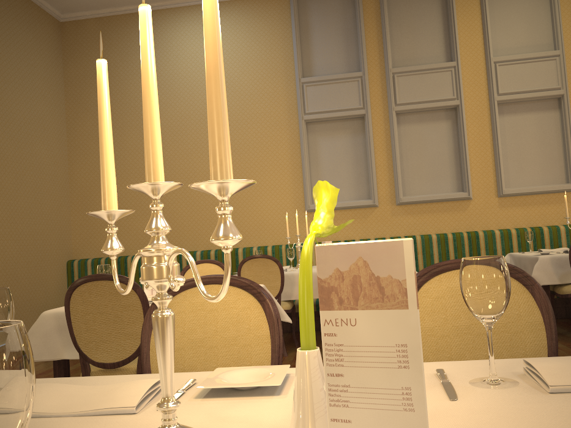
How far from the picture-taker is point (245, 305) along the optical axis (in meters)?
1.64

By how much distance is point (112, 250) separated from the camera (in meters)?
0.80

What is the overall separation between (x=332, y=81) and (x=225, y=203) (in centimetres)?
684

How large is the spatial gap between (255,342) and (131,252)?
619 centimetres

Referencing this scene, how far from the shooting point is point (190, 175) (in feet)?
24.3

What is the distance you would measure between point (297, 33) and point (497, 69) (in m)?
2.62

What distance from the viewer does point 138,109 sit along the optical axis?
7.53 m

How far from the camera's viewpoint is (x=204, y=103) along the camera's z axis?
742 cm

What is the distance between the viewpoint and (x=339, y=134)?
7240 millimetres

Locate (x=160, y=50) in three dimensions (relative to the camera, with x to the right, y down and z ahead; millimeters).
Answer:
(-1731, -2269, 7533)

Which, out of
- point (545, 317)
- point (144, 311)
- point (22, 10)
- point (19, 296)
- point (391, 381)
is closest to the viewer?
point (391, 381)

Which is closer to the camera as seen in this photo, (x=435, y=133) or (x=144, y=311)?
(x=144, y=311)

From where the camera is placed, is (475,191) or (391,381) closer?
(391,381)

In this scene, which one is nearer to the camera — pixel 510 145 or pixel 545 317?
pixel 545 317

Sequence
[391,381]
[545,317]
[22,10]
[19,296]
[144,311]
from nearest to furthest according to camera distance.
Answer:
[391,381] < [545,317] < [144,311] < [19,296] < [22,10]

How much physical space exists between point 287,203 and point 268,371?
20.1 feet

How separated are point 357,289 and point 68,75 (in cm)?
801

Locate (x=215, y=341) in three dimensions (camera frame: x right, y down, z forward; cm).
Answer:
(-21, 38, 162)

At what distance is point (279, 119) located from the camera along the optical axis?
728 centimetres

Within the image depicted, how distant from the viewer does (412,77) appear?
277 inches

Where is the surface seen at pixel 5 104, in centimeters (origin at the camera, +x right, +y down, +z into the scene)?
(-326, -127, 632)

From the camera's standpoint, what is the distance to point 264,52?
7346 millimetres

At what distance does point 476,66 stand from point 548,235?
2303mm
